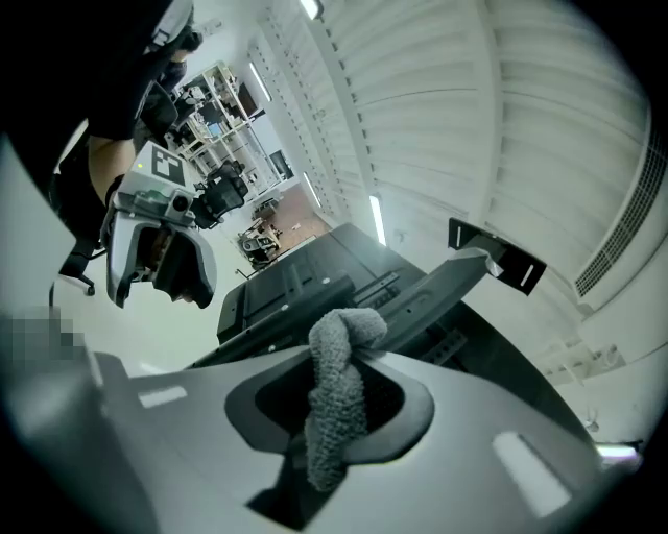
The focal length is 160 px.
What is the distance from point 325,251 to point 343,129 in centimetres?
264.1

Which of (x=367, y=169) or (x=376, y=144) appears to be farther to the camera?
(x=367, y=169)

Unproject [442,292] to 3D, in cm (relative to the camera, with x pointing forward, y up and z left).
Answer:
(23.3, -4.3, -18.0)

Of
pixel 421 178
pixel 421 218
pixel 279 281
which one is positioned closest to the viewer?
pixel 279 281

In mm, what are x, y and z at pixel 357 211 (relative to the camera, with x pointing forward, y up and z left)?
(3635, 1333, -547)

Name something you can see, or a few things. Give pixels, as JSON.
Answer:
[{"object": "grey cloth", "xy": [336, 391]}]

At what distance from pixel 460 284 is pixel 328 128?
3502mm

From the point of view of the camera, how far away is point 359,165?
2.147 meters

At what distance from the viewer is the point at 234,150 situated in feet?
11.262

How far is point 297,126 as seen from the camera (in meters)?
3.481

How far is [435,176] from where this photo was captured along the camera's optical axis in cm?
133.9

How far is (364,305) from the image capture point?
36.0cm

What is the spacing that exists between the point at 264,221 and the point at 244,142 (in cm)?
282.2

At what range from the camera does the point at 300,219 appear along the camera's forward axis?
5.823 meters

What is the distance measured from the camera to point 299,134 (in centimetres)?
376.9

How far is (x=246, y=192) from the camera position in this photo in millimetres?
2207

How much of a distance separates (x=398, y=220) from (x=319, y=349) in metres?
2.698

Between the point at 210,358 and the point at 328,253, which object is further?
the point at 328,253
